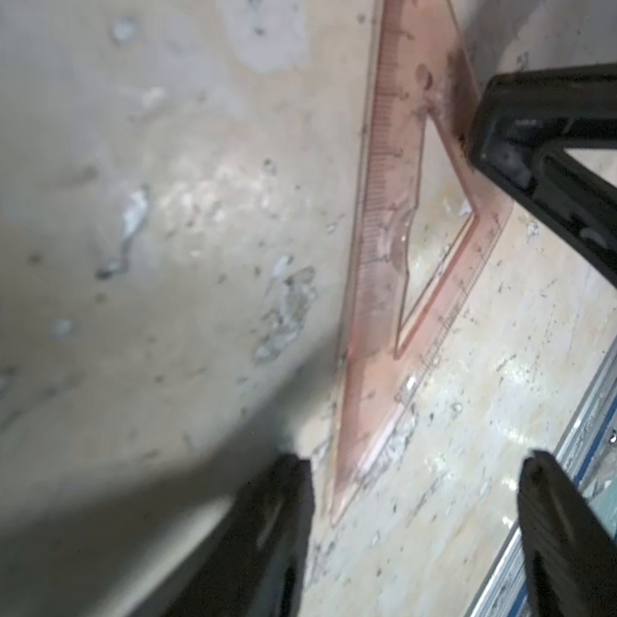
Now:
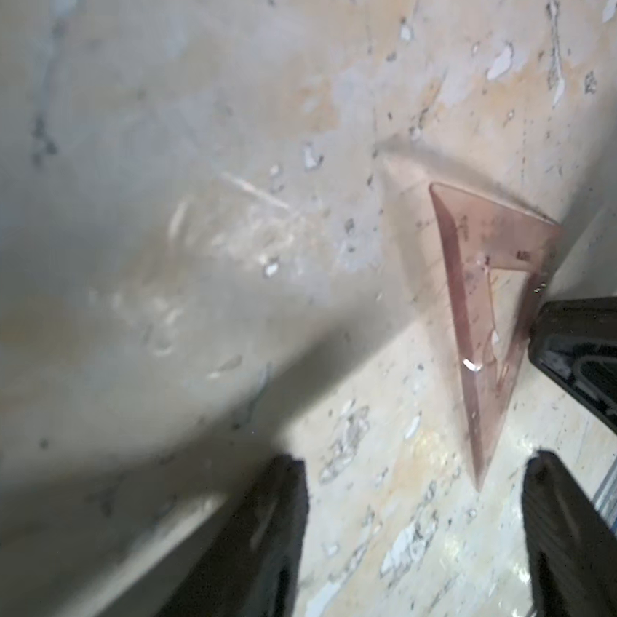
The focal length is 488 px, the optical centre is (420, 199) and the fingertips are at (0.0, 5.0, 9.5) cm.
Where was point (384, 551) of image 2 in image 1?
[359, 452]
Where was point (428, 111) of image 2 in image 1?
out of view
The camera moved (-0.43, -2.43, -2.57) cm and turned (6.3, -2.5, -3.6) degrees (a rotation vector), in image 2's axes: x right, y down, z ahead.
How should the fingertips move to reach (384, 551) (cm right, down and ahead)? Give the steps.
Match in image 1: (359, 452)
Lens distortion: small, but non-square pixels can throw off triangulation
Depth ≈ 13.0 cm
Right of the camera ≈ -0.9 cm
Down from the camera ≈ 8.8 cm
Offset = (right, down, depth) − fingertips = (-0.9, 8.8, 13.0) − (0.0, 5.0, 9.5) = (-0.9, 3.8, 3.5) cm
Between the fingers? no
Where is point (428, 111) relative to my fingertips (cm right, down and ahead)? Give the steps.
Match in image 1: out of view, so can't triangulate
Depth ≈ 10.2 cm
Right of the camera = (x − centre x) × depth ÷ focal length = (428 − 420) × 10.2 ÷ 488 = 0.2 cm
Down from the camera = (y − centre y) × depth ÷ focal length = (111 − 199) × 10.2 ÷ 488 = -1.8 cm
Offset = (right, down, depth) − fingertips = (0.2, -1.8, 10.2) − (0.0, 5.0, 9.5) = (0.2, -6.8, 0.7) cm
Between the fingers? no
